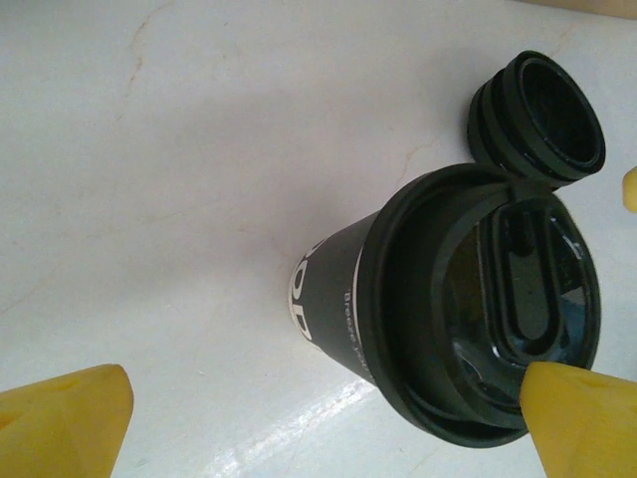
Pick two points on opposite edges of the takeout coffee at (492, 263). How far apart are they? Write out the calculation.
Real size ≈ 7.7 cm
Endpoints: (375, 384), (557, 198)
Size in the image = √((557 - 375)² + (384 - 198)²) = 260 px
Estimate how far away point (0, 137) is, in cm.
16.7
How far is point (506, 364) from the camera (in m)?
0.11
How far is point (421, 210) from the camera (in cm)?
11.7
